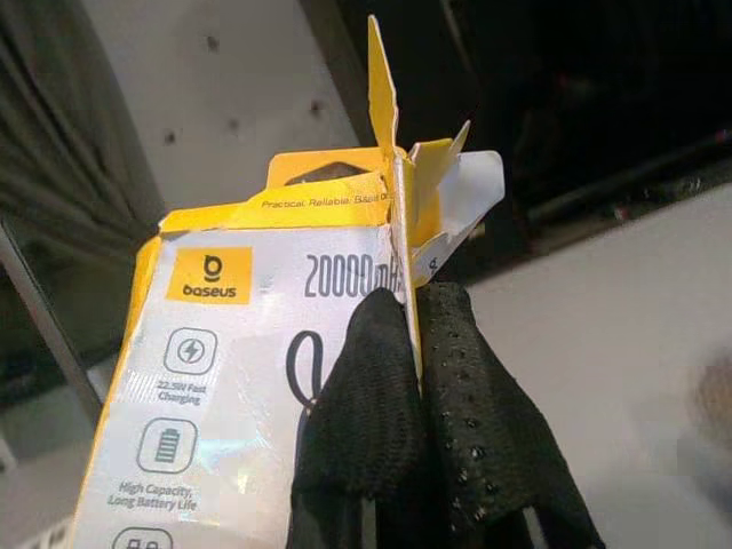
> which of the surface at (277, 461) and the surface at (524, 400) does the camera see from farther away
surface at (277, 461)
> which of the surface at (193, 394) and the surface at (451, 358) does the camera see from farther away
surface at (193, 394)
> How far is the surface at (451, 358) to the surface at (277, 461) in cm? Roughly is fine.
7
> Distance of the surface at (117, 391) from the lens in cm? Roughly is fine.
13
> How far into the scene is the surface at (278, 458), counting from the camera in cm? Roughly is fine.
12
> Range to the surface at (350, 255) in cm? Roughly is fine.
14
